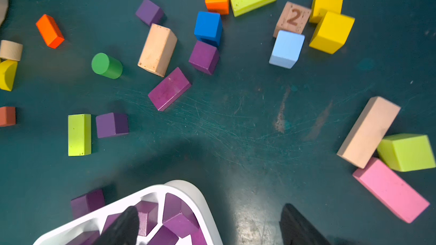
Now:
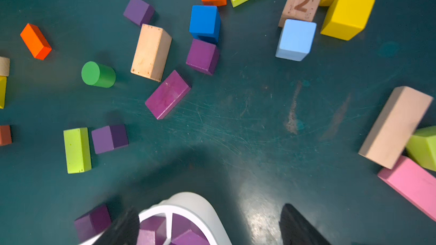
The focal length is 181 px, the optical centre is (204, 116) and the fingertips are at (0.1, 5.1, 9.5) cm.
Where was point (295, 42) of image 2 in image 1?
[286, 50]
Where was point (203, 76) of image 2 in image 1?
[203, 75]
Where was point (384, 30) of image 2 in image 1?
[362, 48]
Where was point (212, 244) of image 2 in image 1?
[203, 228]
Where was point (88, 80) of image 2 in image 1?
[97, 70]
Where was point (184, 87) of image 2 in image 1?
[185, 83]
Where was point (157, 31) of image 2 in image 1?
[165, 31]
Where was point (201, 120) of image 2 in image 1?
[198, 115]
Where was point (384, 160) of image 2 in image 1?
[358, 160]
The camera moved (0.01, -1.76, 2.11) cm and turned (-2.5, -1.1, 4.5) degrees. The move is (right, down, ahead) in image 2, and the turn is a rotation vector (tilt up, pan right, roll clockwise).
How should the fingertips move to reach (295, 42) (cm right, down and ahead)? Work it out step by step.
Same point in image 1: (286, 50)
Lens distortion: small
Without the rotation = (286, 50) rotated by (2.5, 1.1, -4.5) degrees = (286, 34)
Shift in x = 286 - 295 = -9 px, too small to triangulate
Depth ≈ 18.2 cm
Right of the camera ≈ 9.2 cm
Down from the camera ≈ -7.0 cm
From the fingertips = (right, down, depth) - fingertips = (9.2, -7.0, 18.2) - (0.1, 5.1, 9.5) = (9.1, -12.1, 8.7) cm
Would the fingertips close on that exact spot? no
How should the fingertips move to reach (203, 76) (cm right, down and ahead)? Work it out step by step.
Same point in image 1: (203, 75)
Lens distortion: small
Without the rotation = (203, 75) rotated by (2.5, 1.1, -4.5) degrees = (203, 67)
Shift in y = 67 - 76 = -9 px, too small to triangulate
Depth ≈ 23.5 cm
Right of the camera ≈ -0.2 cm
Down from the camera ≈ -4.9 cm
From the fingertips = (right, down, depth) - fingertips = (-0.2, -4.9, 23.5) - (0.1, 5.1, 9.5) = (-0.3, -10.0, 14.0) cm
Would the fingertips close on that exact spot? no
